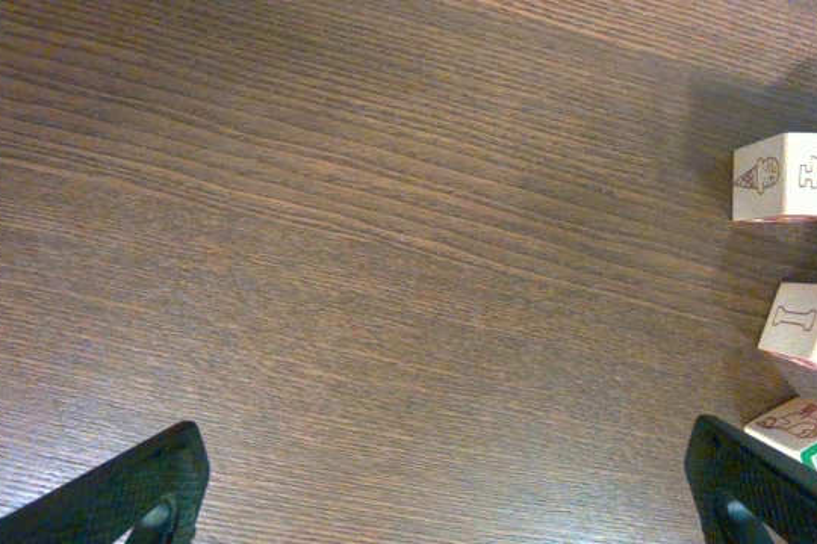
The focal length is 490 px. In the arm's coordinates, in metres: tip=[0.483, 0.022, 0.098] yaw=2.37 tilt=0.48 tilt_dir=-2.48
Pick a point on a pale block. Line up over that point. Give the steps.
Pale block: at (793, 171)
Going straight down, the gripper lands at: (430, 360)
Gap right in the image ≈ 0.130 m
Gap up in the image ≈ 0.072 m
Image right, in the arm's axes = (cos(yaw), sin(yaw)) = (cos(2.37), sin(2.37)) = (-0.717, 0.697)
Image up, in the arm's axes = (-sin(yaw), cos(yaw)) = (-0.697, -0.717)
Move = gap right * image right + gap up * image up = 0.130 * (-0.717, 0.697) + 0.072 * (-0.697, -0.717) = (-0.143, 0.039) m
Target = tip + move = (0.483, 0.022) + (-0.143, 0.039) = (0.340, 0.061) m
Distance to move = sqrt((-0.143)^2 + 0.039^2) = 0.148 m
Already lined up (within 0.02 m)? 0.148 >= 0.02, so no
